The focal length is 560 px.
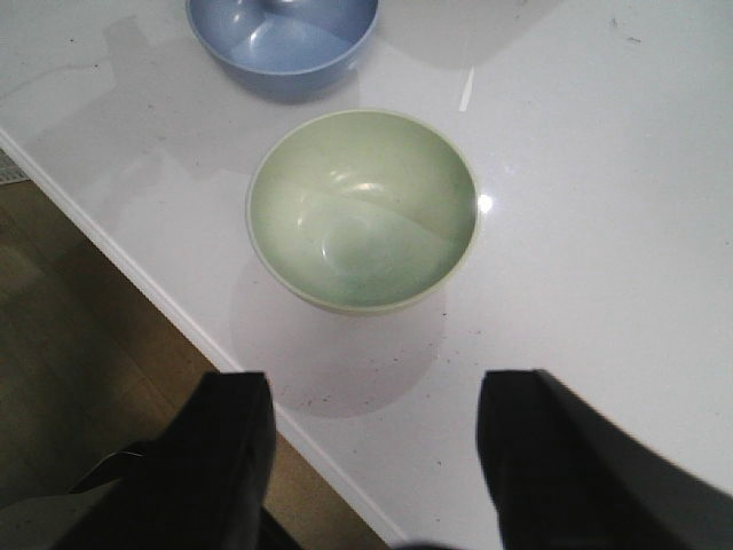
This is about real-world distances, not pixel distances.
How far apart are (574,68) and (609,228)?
0.14 metres

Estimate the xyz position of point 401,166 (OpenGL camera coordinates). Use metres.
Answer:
(0.025, 0.061, -0.360)

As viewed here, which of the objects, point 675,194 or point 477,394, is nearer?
point 477,394

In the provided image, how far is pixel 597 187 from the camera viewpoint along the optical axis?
0.40 metres

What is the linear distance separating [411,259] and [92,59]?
30.3cm

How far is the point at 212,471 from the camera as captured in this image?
8.3cm

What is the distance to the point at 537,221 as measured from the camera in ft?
1.26

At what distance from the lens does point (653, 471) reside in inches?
3.06

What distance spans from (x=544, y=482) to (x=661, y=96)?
0.43 metres

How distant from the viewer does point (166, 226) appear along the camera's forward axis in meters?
0.38

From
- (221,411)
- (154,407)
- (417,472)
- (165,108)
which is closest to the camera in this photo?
(221,411)

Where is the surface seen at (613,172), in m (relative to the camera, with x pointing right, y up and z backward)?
(0.177, 0.063, -0.401)

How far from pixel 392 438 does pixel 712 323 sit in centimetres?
21.2

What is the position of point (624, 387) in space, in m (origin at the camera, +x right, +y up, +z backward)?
(0.155, -0.074, -0.336)

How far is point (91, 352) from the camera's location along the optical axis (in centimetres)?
111.6

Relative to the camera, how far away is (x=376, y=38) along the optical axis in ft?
1.50

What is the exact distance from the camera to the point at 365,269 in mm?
354

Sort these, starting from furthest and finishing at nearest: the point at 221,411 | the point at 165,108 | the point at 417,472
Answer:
the point at 165,108
the point at 417,472
the point at 221,411

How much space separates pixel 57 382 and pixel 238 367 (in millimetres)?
922

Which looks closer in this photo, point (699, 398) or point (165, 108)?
point (699, 398)

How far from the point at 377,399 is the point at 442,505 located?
6.7cm

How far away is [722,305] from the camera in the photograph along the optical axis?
0.36 metres

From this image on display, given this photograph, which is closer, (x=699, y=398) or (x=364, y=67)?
(x=699, y=398)
